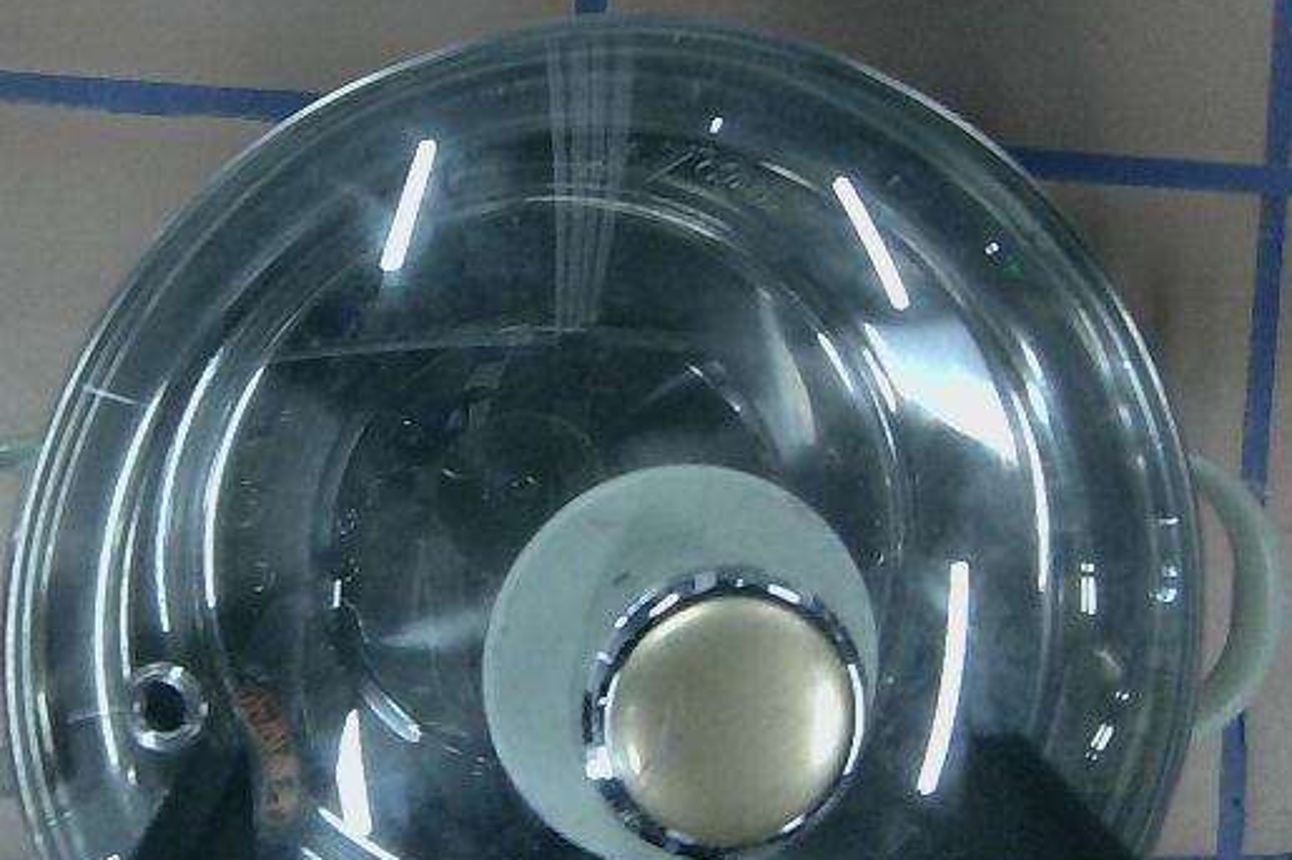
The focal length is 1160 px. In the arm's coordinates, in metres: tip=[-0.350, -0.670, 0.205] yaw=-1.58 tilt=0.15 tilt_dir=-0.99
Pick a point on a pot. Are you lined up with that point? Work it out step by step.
Pot: at (615, 572)
Where the gripper would land: (590, 752)
Gap right in the picture: about 0.008 m
Gap up in the picture: about 0.022 m
Picture right, in the arm's axes = (cos(yaw), sin(yaw)) = (cos(-1.58), sin(-1.58)) = (-0.009, -1.000)
Picture up, in the arm's axes = (-sin(yaw), cos(yaw)) = (1.000, -0.009)
Move = gap right * picture right + gap up * picture up = 0.008 * (-0.009, -1.000) + 0.022 * (1.000, -0.009) = (0.022, -0.008) m
Goal = tip + move = (-0.350, -0.670) + (0.022, -0.008) = (-0.328, -0.678) m
Distance to move = sqrt(0.022^2 + (-0.008)^2) = 0.023 m
Lined up (within 0.02 m)? 0.023 >= 0.02, so no
